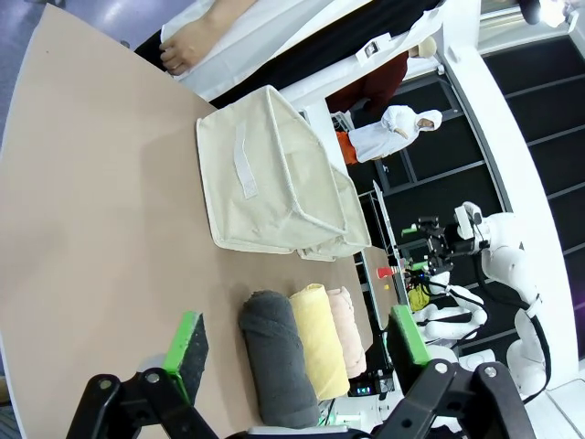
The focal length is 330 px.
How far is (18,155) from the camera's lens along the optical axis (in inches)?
8.45

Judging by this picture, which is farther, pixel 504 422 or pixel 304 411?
pixel 304 411

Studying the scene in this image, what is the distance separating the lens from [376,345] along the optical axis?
1.950m

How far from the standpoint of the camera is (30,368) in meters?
0.177

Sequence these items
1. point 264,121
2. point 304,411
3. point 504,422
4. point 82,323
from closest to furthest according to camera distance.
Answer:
point 504,422
point 82,323
point 304,411
point 264,121

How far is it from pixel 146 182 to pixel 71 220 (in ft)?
0.407

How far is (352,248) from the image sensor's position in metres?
0.819

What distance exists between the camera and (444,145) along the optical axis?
172.93 inches

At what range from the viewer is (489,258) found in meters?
0.748

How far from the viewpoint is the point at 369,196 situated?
460.4 cm

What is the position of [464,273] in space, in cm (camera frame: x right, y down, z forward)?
(243.7, 67.1, 419.3)

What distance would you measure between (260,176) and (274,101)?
6.13 inches

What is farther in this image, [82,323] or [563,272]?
[563,272]

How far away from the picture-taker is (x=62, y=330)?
21.7 centimetres

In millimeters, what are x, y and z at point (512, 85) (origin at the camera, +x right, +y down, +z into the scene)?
(3362, -2124, 3929)

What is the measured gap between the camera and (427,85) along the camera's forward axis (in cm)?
444.2

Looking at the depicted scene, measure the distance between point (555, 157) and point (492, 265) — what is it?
466.8 cm

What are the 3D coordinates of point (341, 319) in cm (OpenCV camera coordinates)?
(11.5, 21.7, 73.7)

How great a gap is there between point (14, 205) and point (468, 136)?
5.112 metres

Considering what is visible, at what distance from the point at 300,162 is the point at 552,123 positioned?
5.109 meters

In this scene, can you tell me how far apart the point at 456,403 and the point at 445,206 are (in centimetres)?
476.6

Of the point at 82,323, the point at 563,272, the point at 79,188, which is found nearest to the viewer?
the point at 82,323

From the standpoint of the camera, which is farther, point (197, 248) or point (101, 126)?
point (197, 248)
